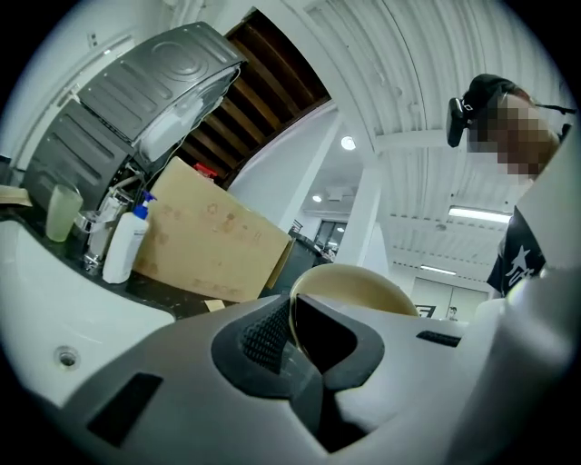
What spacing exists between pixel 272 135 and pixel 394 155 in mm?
1700

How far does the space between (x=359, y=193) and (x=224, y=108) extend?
1935mm

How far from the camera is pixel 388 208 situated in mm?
2544

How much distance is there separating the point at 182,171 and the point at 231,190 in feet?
6.224

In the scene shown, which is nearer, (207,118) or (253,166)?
(207,118)

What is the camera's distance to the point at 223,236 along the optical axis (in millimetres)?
410

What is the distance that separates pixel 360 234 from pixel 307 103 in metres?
1.625

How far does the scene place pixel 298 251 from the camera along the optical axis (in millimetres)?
1148

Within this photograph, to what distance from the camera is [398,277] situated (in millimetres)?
4422

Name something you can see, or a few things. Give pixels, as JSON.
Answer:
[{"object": "bowl", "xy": [363, 285]}]

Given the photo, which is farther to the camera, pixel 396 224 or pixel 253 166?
pixel 396 224

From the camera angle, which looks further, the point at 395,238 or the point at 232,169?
the point at 395,238

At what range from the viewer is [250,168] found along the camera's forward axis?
6.579 ft

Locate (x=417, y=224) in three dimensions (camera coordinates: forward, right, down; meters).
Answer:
(2.369, 2.747, -0.101)

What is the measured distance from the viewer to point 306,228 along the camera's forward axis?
24.422 feet

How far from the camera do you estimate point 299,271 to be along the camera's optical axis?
118.4 centimetres

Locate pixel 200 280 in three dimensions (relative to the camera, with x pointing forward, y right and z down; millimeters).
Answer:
(383, -294, 165)

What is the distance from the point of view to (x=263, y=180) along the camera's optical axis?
133.8 cm
